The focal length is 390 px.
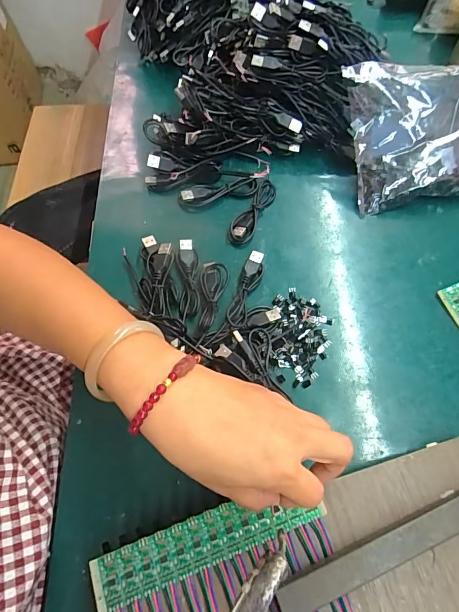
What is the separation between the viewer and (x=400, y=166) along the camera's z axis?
15.65 inches

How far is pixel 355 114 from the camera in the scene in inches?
16.31

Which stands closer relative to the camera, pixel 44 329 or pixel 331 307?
pixel 44 329

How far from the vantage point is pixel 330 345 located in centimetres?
36.5

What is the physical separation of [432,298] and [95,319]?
0.317 meters

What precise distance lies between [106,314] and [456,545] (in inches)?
11.62

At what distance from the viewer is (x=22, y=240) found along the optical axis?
1.080ft

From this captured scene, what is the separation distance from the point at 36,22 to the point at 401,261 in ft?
4.995

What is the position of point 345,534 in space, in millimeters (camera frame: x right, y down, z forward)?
(83, 164, 281)

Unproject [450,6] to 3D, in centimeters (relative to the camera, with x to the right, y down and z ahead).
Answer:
(28.9, -39.2, 49.0)

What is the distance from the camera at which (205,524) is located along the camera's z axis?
28.3 cm

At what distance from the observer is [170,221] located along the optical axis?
0.422m

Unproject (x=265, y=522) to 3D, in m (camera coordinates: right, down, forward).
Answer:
(0.026, 0.155, 0.282)

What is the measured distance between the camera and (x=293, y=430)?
24.1cm

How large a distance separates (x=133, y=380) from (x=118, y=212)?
258 mm

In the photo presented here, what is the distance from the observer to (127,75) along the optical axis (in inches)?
21.08

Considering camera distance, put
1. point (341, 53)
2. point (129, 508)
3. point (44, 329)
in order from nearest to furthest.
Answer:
point (44, 329) → point (129, 508) → point (341, 53)

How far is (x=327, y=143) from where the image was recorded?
17.38 inches

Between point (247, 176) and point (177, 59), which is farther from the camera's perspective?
point (177, 59)

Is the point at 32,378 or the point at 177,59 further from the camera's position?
the point at 177,59

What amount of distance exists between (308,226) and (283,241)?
0.111ft

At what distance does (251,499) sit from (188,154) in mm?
352

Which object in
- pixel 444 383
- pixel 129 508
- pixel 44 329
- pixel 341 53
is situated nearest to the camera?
pixel 44 329
